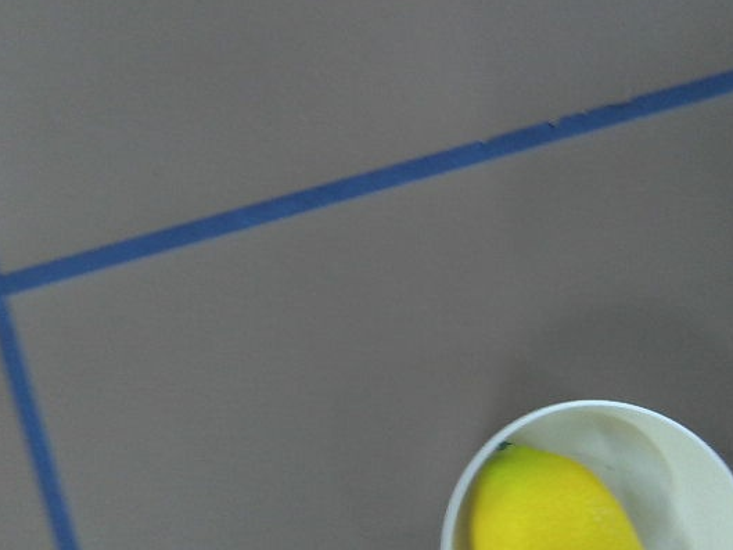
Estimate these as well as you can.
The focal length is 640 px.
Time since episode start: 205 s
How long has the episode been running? The episode has been running for 205 s.
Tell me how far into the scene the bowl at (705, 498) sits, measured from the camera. Maybe 26.3 centimetres.
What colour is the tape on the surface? The tape is blue.
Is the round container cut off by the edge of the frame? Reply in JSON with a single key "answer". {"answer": "yes"}
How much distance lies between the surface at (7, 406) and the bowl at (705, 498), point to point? About 30.8 centimetres, straight-line.
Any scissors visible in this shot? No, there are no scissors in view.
